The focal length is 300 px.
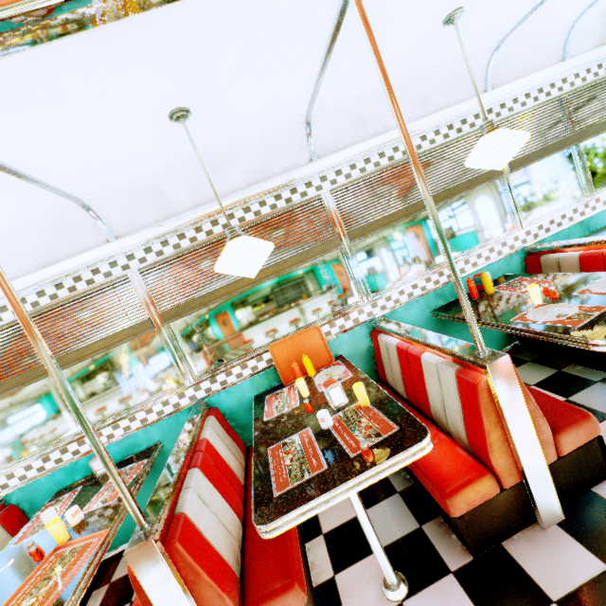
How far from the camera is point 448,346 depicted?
1.99 metres

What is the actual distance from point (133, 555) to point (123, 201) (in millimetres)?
2459

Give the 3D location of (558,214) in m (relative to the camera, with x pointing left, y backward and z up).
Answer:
(-2.94, -3.49, 1.02)

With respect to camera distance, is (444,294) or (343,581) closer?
(343,581)

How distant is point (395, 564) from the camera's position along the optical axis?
1.92 m

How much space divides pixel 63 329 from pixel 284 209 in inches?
91.5

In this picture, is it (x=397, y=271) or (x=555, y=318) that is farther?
(x=397, y=271)

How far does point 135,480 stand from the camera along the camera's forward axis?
2.42 meters

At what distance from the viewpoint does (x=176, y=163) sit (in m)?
2.47

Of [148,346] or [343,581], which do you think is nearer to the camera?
[343,581]

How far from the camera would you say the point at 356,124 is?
291cm

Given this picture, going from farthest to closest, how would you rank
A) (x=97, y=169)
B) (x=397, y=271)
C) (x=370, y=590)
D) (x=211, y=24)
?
1. (x=397, y=271)
2. (x=97, y=169)
3. (x=370, y=590)
4. (x=211, y=24)

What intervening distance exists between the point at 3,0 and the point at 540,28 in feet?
13.6

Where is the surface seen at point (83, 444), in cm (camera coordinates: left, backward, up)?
(209, -288, -135)

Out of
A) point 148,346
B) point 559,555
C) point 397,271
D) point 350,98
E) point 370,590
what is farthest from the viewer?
point 397,271

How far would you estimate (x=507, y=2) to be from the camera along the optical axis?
224 cm

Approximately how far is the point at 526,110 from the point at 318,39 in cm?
288

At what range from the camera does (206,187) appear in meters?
2.76

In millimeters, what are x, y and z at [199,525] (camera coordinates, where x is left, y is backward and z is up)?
(585, -1709, -1252)

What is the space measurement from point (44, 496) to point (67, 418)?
2.49 feet

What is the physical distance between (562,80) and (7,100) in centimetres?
494

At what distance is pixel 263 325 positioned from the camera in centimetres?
311

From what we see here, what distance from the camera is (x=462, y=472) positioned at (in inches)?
71.1
